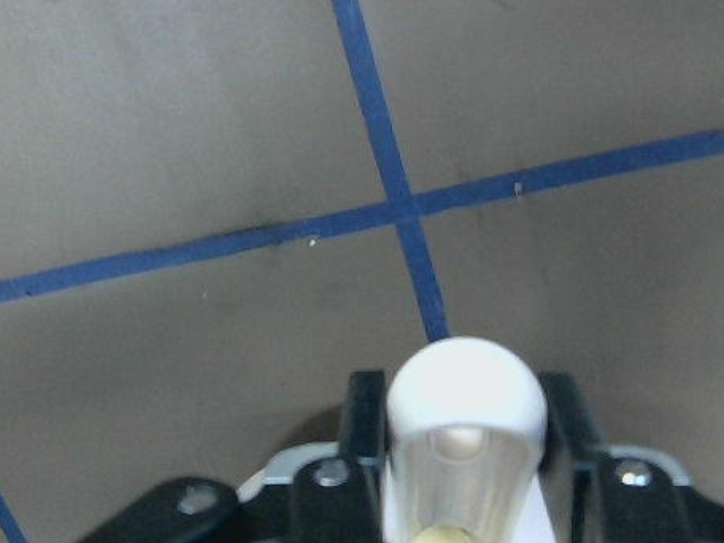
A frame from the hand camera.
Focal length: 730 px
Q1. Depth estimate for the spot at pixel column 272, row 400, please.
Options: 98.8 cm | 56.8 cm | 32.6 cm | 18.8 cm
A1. 32.6 cm

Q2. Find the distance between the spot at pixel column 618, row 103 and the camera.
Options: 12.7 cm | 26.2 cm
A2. 26.2 cm

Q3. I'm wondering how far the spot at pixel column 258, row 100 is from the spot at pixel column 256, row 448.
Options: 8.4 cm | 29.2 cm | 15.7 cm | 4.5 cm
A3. 15.7 cm

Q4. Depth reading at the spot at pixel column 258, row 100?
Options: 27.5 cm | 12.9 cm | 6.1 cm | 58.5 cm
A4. 27.5 cm

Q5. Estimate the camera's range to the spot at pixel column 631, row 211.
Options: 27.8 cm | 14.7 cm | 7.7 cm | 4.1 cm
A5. 27.8 cm

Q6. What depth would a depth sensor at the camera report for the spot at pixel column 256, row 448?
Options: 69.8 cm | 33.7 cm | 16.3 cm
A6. 33.7 cm

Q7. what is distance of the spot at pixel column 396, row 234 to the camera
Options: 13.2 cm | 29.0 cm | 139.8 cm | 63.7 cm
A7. 29.0 cm

